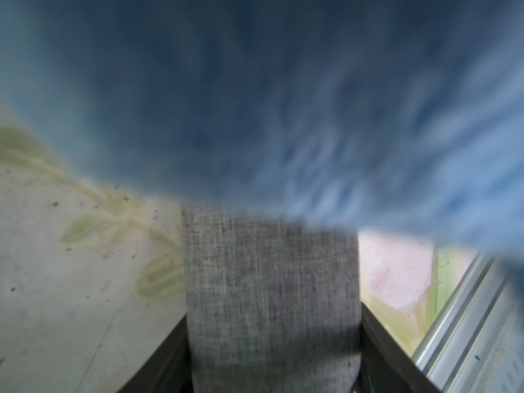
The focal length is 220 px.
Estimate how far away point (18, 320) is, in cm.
7.7
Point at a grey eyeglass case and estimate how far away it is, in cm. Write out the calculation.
Position in the image: (271, 262)
Edges: (186, 300), (360, 300)
Span in the image = 360 - 186 = 174 px
Physical span ≈ 5.7 cm
Depth = focal length * physical span / span in the image = 220 * 5.7 / 174 = 7.2 cm
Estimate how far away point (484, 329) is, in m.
0.186
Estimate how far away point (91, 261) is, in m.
0.084
